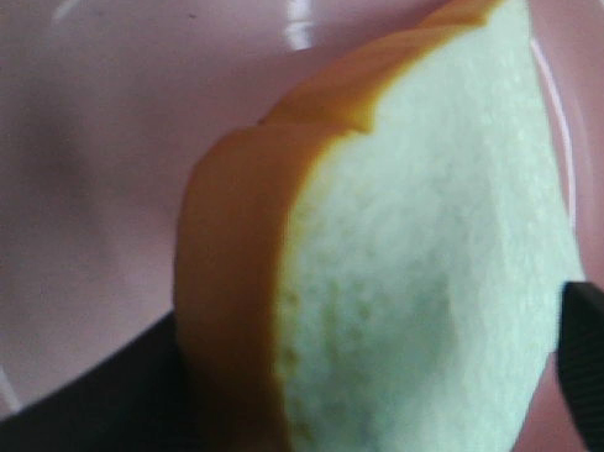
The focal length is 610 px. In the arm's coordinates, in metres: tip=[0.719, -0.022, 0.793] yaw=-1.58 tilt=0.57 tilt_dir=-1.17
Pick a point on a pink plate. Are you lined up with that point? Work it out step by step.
Pink plate: pixel (113, 84)
Going straight down, the gripper lands at: (392, 328)
Gap right in the image: about -0.042 m
Gap up in the image: about 0.047 m
Image right, in the arm's axes = (cos(yaw), sin(yaw)) = (cos(-1.58), sin(-1.58)) = (-0.009, -1.000)
Image up, in the arm's axes = (-sin(yaw), cos(yaw)) = (1.000, -0.009)
Move = gap right * image right + gap up * image up = -0.042 * (-0.009, -1.000) + 0.047 * (1.000, -0.009) = (0.047, 0.042) m
Goal = tip + move = (0.719, -0.022) + (0.047, 0.042) = (0.766, 0.020) m
Length of the move = sqrt(0.047^2 + 0.042^2) = 0.063 m
Lined up (within 0.02 m)? 0.063 >= 0.02, so no
